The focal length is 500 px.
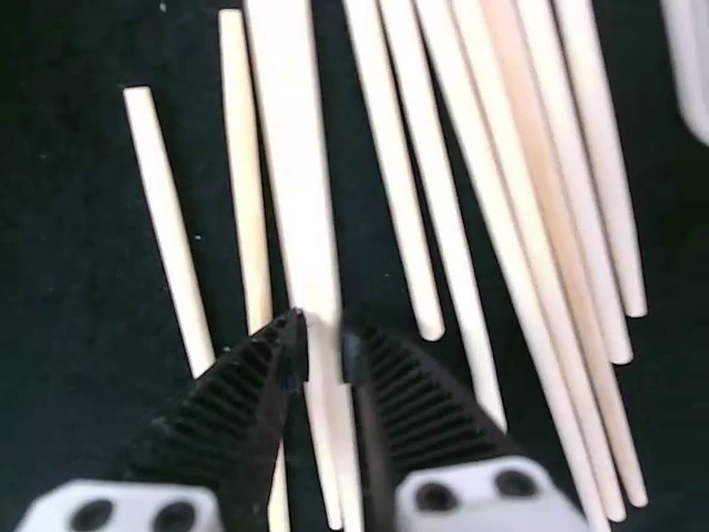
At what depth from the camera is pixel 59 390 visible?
13.0 centimetres

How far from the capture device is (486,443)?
0.287 feet

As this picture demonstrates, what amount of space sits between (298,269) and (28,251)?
0.061m

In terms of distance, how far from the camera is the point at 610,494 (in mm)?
150

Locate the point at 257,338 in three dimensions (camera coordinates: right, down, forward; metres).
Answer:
(-0.020, 0.018, 0.112)

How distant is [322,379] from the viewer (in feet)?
0.429

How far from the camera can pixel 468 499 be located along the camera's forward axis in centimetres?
7.3

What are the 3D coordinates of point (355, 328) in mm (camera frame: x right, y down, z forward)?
(2, 16, 118)

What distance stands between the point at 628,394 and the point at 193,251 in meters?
0.122

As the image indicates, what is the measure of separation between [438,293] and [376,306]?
16 millimetres

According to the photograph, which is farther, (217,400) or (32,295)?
(32,295)

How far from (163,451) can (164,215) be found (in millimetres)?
50

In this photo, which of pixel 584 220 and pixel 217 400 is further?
pixel 584 220

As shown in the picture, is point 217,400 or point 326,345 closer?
point 217,400

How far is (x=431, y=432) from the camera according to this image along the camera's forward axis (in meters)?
0.091

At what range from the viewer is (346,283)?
4.79 inches

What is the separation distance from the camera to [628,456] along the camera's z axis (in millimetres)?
145

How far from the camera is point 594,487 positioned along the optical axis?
149 mm

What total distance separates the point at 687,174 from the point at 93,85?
0.130 meters

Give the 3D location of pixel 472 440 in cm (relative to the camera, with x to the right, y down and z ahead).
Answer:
(2.2, 3.2, 8.8)

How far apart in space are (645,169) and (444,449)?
78 mm
